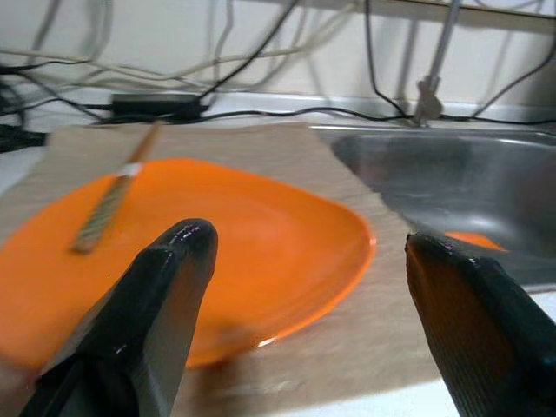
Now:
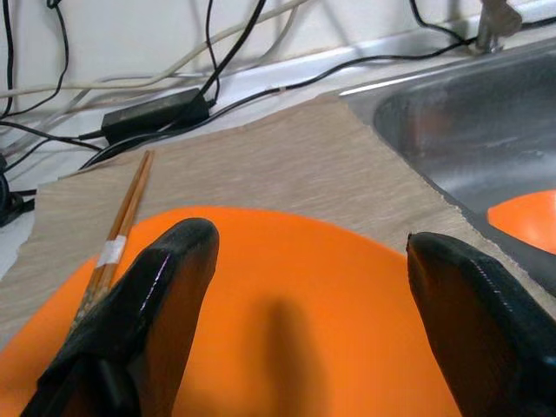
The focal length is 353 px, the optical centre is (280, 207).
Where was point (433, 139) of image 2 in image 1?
[372, 180]
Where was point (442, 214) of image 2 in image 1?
[368, 195]
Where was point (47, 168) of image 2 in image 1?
[51, 121]
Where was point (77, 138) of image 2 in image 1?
[84, 106]
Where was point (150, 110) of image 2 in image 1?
[155, 99]
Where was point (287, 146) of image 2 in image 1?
[265, 147]
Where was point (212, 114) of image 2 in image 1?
[204, 116]
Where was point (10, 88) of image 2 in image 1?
[35, 49]
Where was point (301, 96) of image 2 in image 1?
[278, 121]
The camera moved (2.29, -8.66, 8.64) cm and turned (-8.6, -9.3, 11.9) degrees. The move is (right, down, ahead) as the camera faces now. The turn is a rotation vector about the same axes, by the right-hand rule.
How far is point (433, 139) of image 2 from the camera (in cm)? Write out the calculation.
Match in image 1: (372, 180)
Lens distortion: small
Corrected for the turn = (372, 180) rotated by (8.6, 9.3, -11.9) degrees = (426, 96)
Disparity in y = 96 - 139 = -43 px
Pixels from centre = 96 - 207 = -111 px
Depth = (focal length × move down - pixels from centre × move ahead) / disparity = (353 × (-8.66) - (-111) × 8.64) / (-43) = (-3056.98 - (-959.04)) / (-43) = -2097.94 / (-43) = 48.8 cm
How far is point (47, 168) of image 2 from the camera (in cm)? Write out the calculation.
Match in image 1: (51, 121)
Lens distortion: small
Corrected for the turn = (51, 121) rotated by (8.6, 9.3, -11.9) degrees = (101, 115)
Disparity in x = 101 - 47 = 54 px
Pixels from centre = 101 - 280 = -179 px
Depth = (focal length × move right - pixels from centre × move ahead) / disparity = (353 × 2.29 - (-179) × 8.64) / 54 = (808.37 - (-1546.56)) / 54 = 2354.93 / 54 = 43.6 cm
